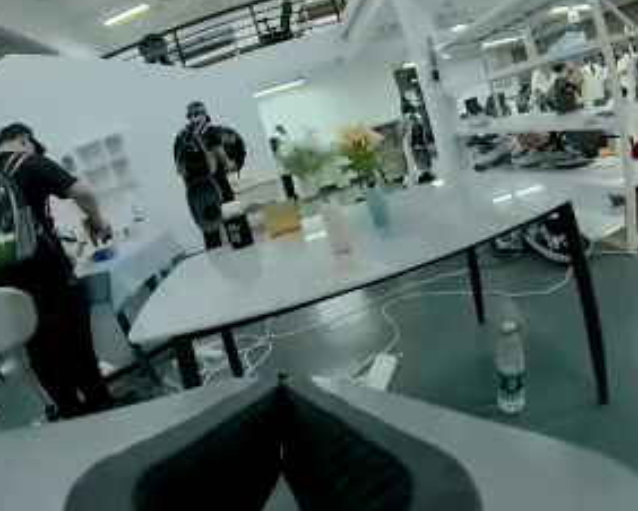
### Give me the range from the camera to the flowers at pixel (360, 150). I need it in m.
about 0.89m

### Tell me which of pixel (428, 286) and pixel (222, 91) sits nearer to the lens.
pixel (428, 286)

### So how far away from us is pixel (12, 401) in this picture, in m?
about 1.87m

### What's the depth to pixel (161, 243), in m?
about 1.96m

